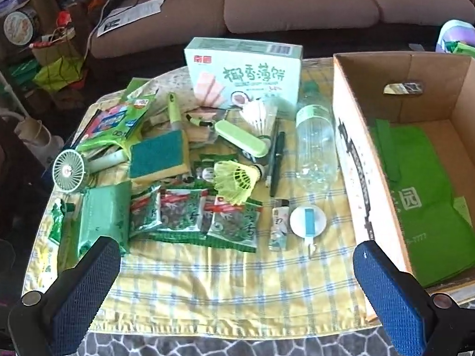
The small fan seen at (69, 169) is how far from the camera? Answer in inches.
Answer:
19 inches
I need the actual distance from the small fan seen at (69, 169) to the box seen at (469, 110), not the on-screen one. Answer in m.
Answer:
0.75 meters
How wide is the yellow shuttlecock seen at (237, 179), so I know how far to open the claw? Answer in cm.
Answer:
6 centimeters
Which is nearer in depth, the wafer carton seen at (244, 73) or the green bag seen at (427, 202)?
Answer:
the green bag
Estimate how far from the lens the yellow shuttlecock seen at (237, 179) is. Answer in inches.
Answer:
16 inches
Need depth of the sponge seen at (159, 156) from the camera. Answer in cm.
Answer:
45 centimeters
